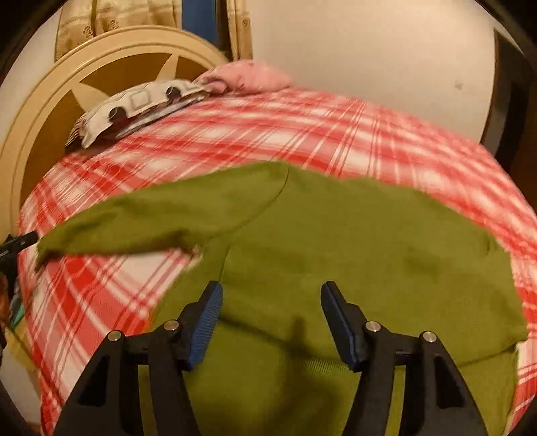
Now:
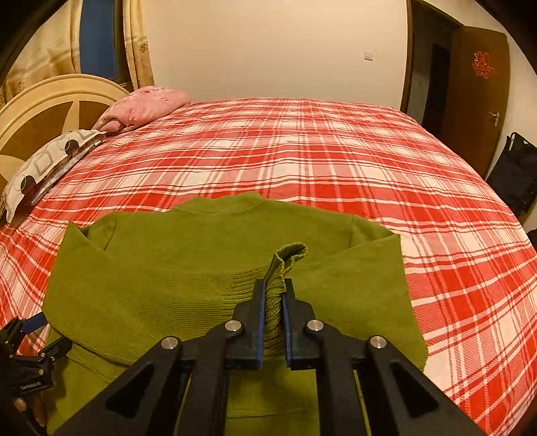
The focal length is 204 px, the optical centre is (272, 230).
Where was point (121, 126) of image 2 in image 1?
[227, 89]
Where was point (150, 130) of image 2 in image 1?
[265, 100]
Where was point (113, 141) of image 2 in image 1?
[221, 101]
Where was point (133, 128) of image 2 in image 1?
[241, 95]
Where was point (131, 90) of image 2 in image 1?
[231, 59]
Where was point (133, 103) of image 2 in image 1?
[240, 71]
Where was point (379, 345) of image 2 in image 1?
on the gripper
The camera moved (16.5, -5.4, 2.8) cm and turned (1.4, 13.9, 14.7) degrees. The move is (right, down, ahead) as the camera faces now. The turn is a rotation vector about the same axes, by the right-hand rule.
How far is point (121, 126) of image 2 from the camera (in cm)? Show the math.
In image 1: (227, 89)
Lens distortion: too large to triangulate
Estimated depth ~ 65.2 cm
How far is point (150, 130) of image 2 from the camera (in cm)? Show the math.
In image 1: (265, 100)
Lens distortion: too large to triangulate
Estimated depth ~ 57.3 cm
